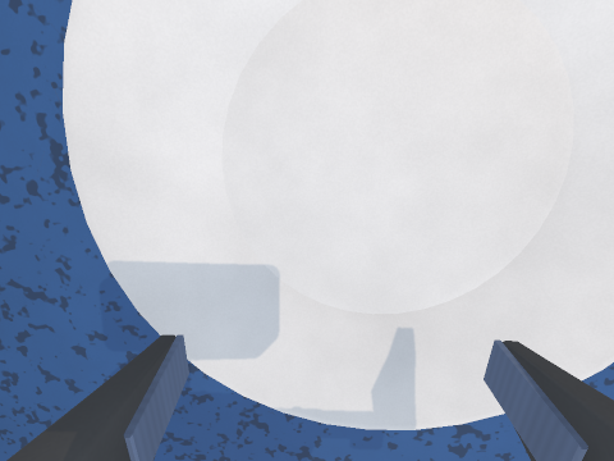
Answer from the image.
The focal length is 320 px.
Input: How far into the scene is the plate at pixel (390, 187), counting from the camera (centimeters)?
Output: 12.2 cm
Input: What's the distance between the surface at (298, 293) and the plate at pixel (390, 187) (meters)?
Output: 0.058 m
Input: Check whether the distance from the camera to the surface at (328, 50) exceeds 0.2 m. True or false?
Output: false
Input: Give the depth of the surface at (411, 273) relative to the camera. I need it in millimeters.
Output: 134 mm
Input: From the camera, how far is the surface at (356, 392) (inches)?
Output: 5.5 in
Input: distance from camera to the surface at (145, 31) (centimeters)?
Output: 9.6 cm
